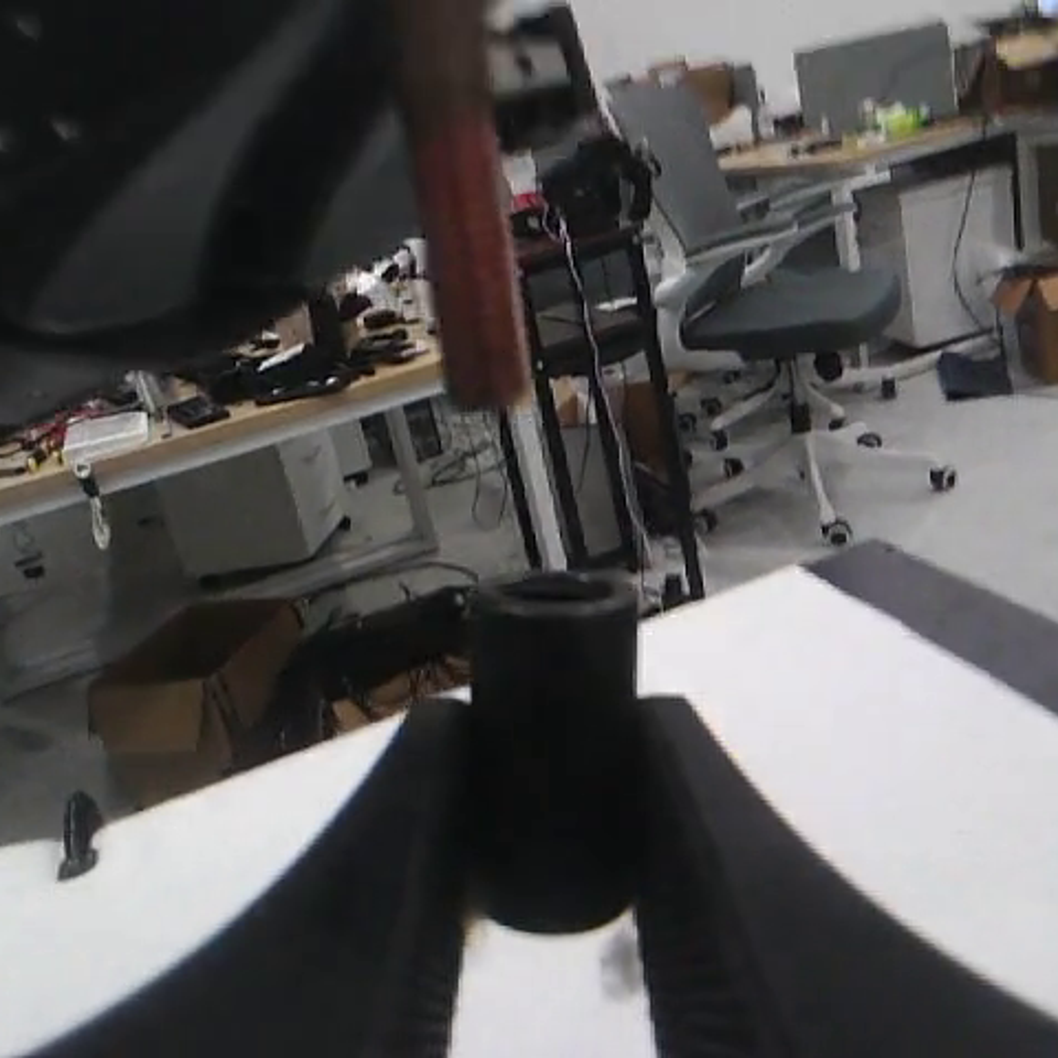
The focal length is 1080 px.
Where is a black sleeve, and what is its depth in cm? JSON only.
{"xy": [549, 750], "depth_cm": 10.6}
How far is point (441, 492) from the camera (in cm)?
342.7
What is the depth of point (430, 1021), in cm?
8.5
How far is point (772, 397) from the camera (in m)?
2.958
